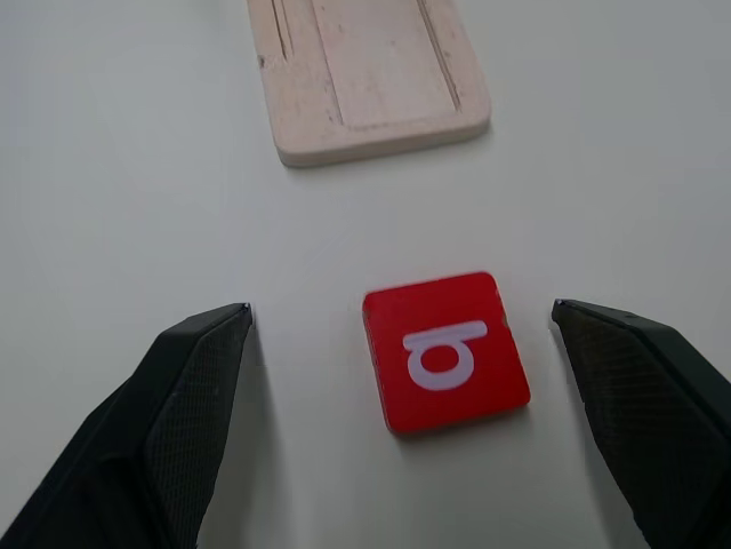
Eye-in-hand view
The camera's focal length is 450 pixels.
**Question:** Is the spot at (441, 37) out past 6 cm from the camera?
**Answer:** yes

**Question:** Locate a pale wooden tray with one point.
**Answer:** (366, 80)

